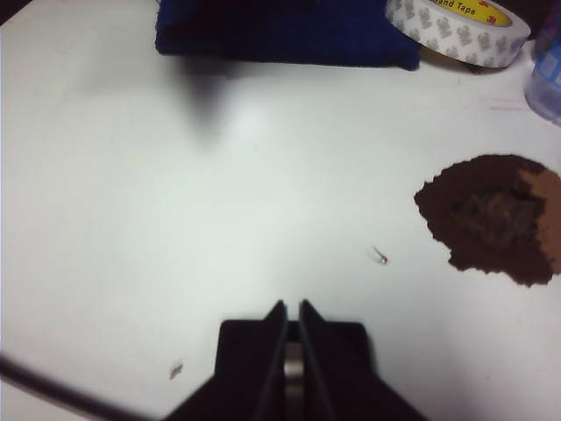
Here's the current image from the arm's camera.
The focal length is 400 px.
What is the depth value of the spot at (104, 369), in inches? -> 5.6 in
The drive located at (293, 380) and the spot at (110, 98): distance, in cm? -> 22.4 cm
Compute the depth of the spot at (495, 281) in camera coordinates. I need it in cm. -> 17.6 cm
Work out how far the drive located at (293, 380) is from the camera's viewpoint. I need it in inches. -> 3.3 in
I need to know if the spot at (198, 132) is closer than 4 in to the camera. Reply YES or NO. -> NO
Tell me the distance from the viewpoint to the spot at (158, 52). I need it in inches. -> 11.4 in
